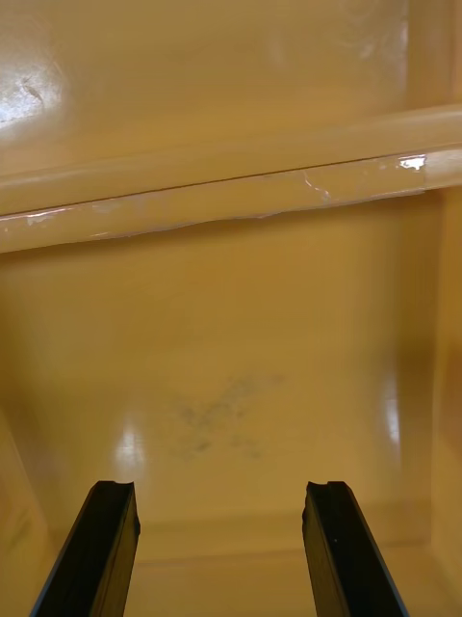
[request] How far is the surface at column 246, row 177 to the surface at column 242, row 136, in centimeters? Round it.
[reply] 7 centimeters.
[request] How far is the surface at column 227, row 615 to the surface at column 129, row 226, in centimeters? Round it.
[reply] 29 centimeters.
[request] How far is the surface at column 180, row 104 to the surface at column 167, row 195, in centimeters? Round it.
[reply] 8 centimeters.
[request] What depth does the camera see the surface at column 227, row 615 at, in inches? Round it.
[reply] 11 inches.
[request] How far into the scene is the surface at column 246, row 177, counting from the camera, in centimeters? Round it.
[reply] 15 centimeters.
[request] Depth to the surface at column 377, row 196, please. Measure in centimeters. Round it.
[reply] 15 centimeters.
